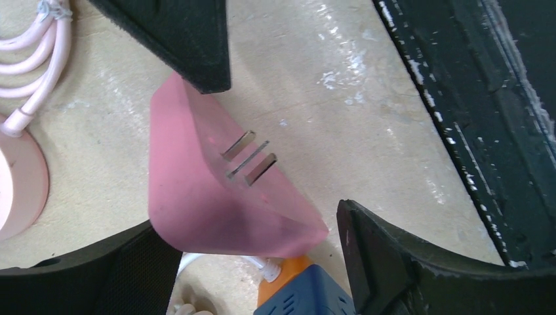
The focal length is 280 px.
**Question:** hmm, the blue cube socket located at (311, 295)... left of my hand or right?
1. left
2. right
**Answer:** 2.

**Question:** How much space is there between your fingertips and the pink plug block located at (207, 222)?
1. 56mm
2. 115mm
**Answer:** 1.

